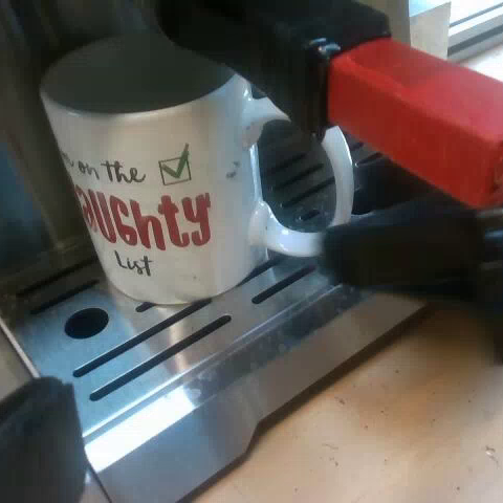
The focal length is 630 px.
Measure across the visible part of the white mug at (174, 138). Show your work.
True size ≈ 11.3 cm
Opposite edges: (137, 36), (228, 288)
Size in pixels = √((228 − 137)² + (288 − 36)²) = 268 px
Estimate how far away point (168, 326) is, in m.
0.276
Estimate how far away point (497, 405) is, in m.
0.296
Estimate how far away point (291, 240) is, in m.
0.279
